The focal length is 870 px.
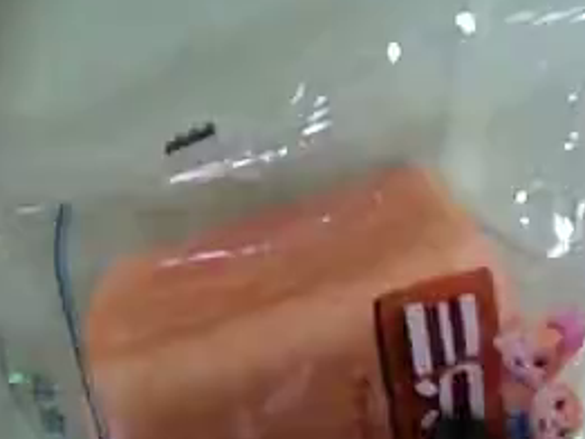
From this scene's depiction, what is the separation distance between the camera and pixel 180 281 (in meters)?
0.151

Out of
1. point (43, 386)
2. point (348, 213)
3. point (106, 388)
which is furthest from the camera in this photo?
point (43, 386)

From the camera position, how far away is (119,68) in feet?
0.515

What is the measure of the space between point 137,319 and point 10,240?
43mm

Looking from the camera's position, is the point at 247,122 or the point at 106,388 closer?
the point at 106,388

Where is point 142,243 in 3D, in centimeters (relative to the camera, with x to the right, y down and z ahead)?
(-3.0, 0.5, 17.4)

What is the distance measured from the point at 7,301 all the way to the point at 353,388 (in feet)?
0.256

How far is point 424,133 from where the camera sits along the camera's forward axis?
16.8 cm

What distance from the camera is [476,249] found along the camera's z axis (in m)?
0.147

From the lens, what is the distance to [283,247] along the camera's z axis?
15.5cm

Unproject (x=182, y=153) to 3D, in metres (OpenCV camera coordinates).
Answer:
(-0.021, -0.013, 0.166)

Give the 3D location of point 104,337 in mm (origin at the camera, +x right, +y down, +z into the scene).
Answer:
(-31, 19, 142)

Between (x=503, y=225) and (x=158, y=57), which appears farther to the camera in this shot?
(x=503, y=225)

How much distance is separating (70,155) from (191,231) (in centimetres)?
2.8

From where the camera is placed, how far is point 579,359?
0.644ft

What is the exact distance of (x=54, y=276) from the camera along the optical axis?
0.176 m

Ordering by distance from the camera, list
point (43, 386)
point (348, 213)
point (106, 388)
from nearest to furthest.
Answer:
point (106, 388) → point (348, 213) → point (43, 386)

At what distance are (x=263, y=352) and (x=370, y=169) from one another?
48 mm

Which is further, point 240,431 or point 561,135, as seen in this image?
point 561,135

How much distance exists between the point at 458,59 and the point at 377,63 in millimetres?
15

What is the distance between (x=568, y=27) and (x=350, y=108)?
0.042 m

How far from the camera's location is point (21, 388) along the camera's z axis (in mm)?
189

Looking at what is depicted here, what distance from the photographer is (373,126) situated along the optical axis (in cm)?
16.7
